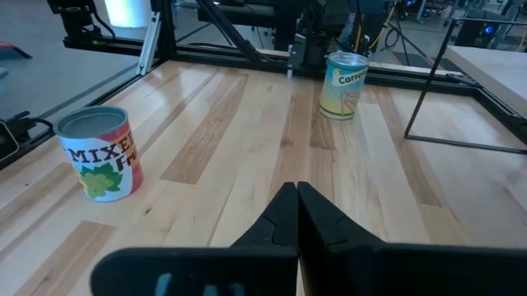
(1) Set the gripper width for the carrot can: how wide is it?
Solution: Close to 63 mm.
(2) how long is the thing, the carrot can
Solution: Roughly 113 mm.
